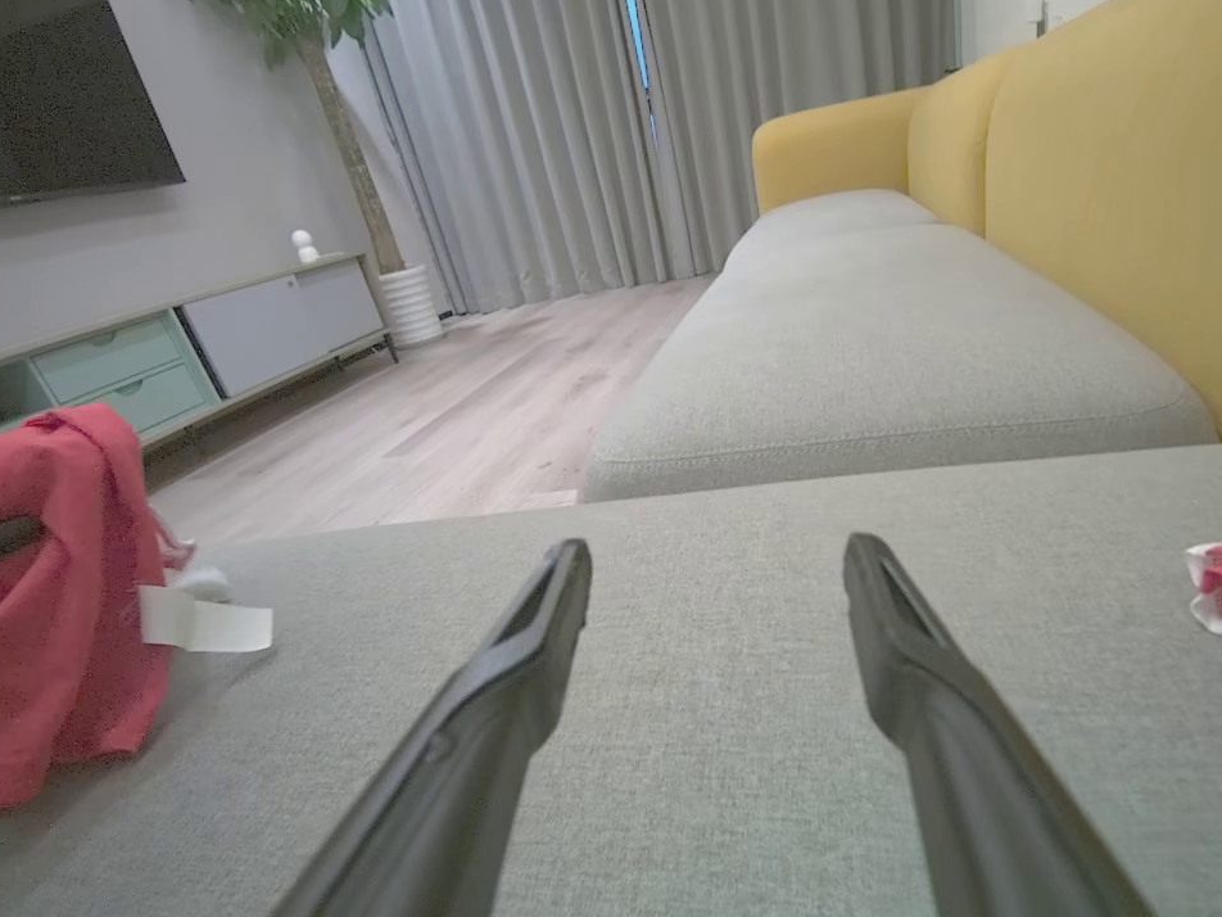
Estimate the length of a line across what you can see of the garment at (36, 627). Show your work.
True size ≈ 16.1 cm
Opposite edges: (36, 416), (36, 793)
Size in the image = 793 − 416 = 377 px
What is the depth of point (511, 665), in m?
0.079
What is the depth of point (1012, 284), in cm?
78.3
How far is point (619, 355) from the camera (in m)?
2.280
